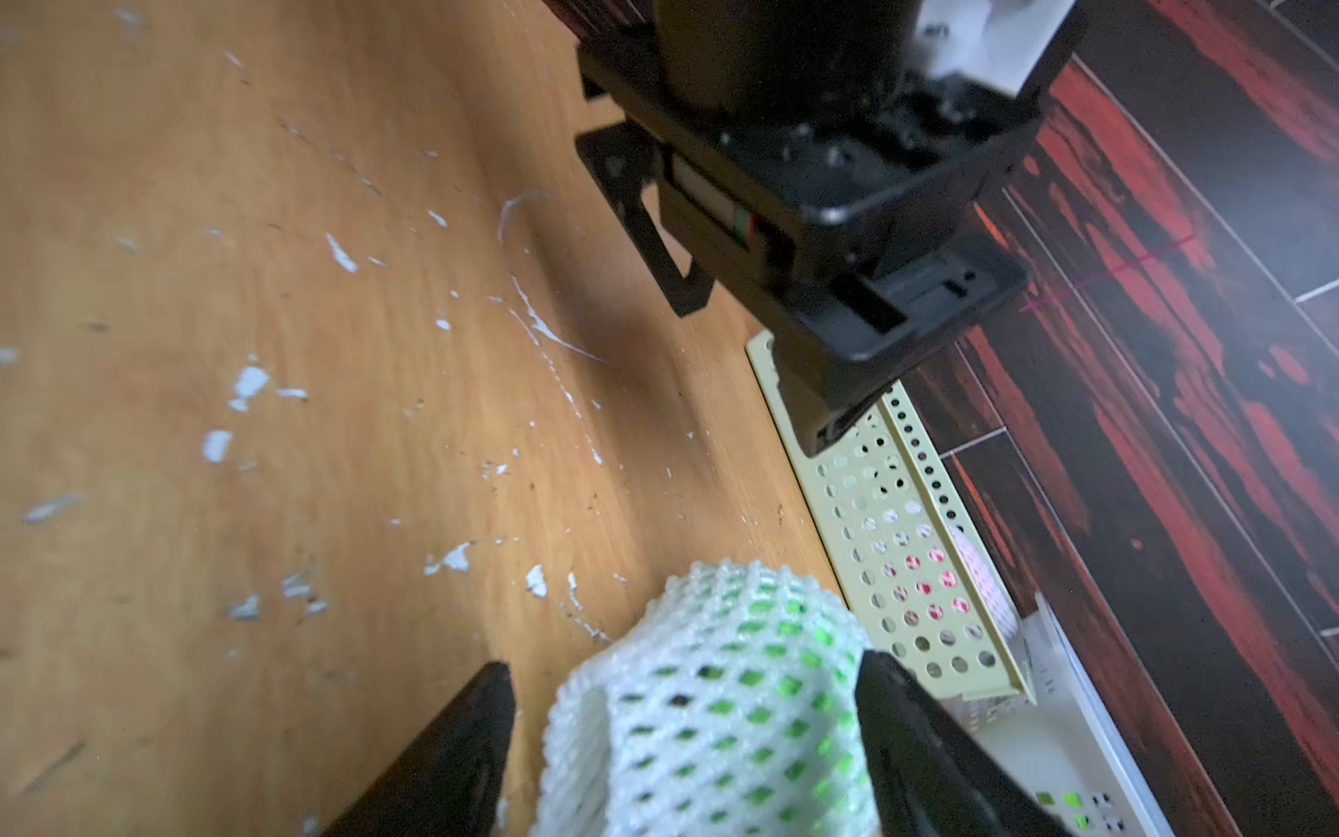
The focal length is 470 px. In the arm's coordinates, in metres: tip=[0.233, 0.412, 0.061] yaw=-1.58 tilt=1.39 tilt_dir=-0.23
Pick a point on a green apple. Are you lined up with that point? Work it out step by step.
Green apple: at (754, 718)
Spot straight below the gripper: (639, 694)
Error right in the image: about 0.019 m
Error up in the image: about -0.003 m
Image right, in the arm's axes = (cos(yaw), sin(yaw)) = (cos(-1.58), sin(-1.58)) = (-0.009, -1.000)
Image up, in the arm's axes = (-sin(yaw), cos(yaw)) = (1.000, -0.009)
Move = error right * image right + error up * image up = 0.019 * (-0.009, -1.000) + (-0.003) * (1.000, -0.009) = (-0.003, -0.019) m
Goal = tip + move = (0.233, 0.412) + (-0.003, -0.019) = (0.230, 0.393) m
Length of the move = sqrt((-0.003)^2 + (-0.019)^2) = 0.019 m
Lined up (within 0.02 m)? 0.019 < 0.02, so yes
